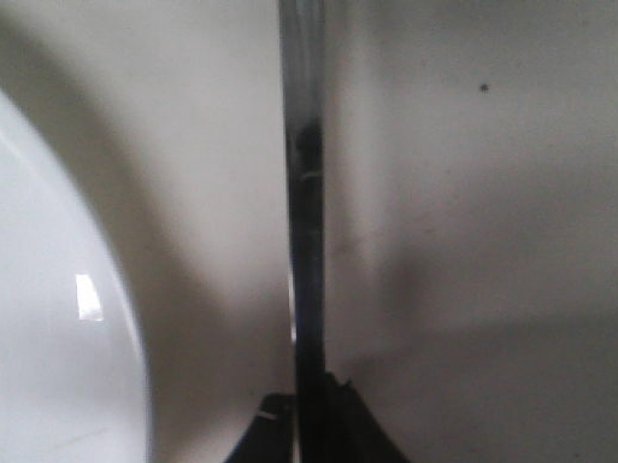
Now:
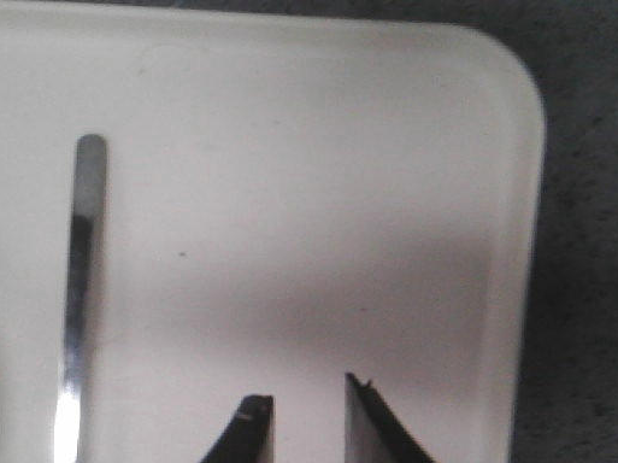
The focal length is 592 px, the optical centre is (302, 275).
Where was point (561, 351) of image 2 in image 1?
out of view
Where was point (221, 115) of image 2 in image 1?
out of view
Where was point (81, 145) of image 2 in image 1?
out of view
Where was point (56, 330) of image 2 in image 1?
[280, 220]
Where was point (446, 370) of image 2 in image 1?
out of view
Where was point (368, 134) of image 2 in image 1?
out of view
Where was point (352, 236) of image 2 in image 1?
out of view
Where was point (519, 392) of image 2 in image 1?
out of view
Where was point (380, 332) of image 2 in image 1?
out of view
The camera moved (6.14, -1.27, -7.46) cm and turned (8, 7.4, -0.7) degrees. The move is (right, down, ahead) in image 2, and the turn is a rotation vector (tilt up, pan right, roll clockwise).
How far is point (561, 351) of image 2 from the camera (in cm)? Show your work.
In image 1: out of view, so can't triangulate
Depth by eye ≈ 20.6 cm
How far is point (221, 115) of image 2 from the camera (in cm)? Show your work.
In image 1: out of view, so can't triangulate
Depth by eye ≈ 19.6 cm
